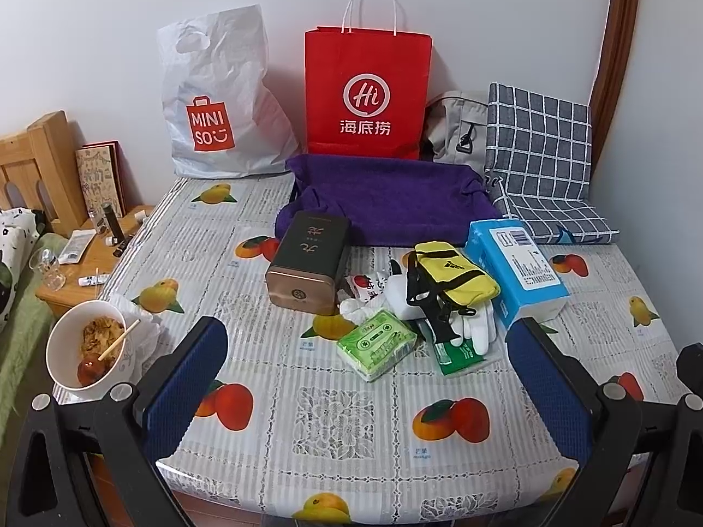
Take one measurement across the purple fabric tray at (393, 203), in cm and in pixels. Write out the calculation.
True size ≈ 34.7 cm
Edge pixels: (293, 197), (495, 209)
Size in the image = √((495 - 293)² + (209 - 197)²) = 202 px
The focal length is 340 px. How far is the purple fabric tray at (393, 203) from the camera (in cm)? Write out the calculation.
Depth = focal length × true size / size in the image = 340 × 34.7 / 202 = 58.4 cm
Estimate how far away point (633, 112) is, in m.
0.590
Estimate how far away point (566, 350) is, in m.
0.363
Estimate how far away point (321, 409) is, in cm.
30.1
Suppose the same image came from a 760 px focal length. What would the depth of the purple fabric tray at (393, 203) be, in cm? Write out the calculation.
Depth = focal length × true size / size in the image = 760 × 34.7 / 202 = 130.6 cm
